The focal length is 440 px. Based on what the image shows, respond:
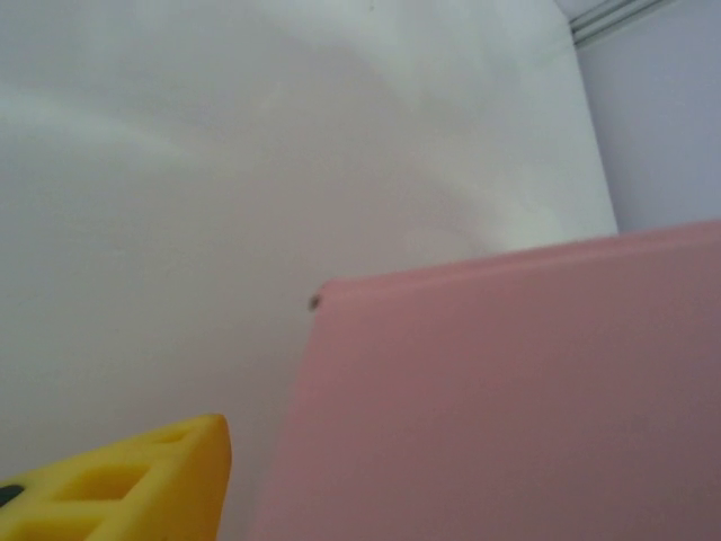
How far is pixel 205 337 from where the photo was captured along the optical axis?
0.15 metres

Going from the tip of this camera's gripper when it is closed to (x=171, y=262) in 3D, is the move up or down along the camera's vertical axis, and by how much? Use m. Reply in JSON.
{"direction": "up", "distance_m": 0.037}

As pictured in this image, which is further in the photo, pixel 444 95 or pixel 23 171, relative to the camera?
pixel 444 95

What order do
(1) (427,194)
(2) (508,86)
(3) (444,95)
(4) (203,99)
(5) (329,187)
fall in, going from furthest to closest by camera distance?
(2) (508,86) → (3) (444,95) → (1) (427,194) → (5) (329,187) → (4) (203,99)

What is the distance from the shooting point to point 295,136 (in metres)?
0.20

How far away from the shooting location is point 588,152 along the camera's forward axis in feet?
1.98

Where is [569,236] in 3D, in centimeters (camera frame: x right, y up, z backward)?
(22.4, 3.6, -46.1)

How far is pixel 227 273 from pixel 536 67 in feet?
1.61

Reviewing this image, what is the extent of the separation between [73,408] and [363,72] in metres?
0.21

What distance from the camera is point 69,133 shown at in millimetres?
128

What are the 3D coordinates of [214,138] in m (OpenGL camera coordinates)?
(-0.053, 0.049, -0.164)

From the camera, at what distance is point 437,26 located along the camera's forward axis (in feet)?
1.07

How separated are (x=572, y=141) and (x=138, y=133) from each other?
1.803 ft

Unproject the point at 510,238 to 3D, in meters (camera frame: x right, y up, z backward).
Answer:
(0.121, 0.025, -0.346)

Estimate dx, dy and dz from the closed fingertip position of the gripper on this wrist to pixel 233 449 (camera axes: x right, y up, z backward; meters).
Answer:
(-0.042, -0.024, -0.052)

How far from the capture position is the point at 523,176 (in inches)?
15.51

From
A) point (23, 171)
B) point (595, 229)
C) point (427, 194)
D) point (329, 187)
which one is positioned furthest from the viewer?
point (595, 229)

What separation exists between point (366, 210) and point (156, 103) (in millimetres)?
106

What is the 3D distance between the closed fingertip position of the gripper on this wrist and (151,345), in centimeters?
7.6

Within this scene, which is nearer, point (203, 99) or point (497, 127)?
point (203, 99)

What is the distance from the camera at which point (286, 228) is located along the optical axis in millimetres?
181

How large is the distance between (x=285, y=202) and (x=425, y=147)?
128mm

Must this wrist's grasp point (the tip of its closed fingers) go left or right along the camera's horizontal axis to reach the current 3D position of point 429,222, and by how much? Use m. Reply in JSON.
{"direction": "right", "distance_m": 0.042}

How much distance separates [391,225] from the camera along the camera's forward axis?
0.23m

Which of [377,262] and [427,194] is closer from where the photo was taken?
[377,262]

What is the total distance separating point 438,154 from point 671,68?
54.2 centimetres

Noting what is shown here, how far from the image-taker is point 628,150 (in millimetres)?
651
